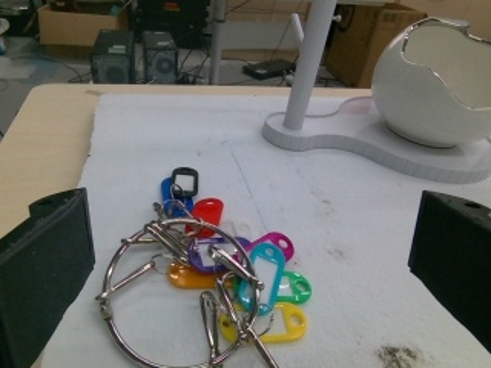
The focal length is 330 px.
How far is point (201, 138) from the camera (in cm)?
33.7
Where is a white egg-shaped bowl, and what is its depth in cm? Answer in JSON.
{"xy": [431, 106], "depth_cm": 29.8}
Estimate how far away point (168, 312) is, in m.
0.18
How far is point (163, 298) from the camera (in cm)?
19.0
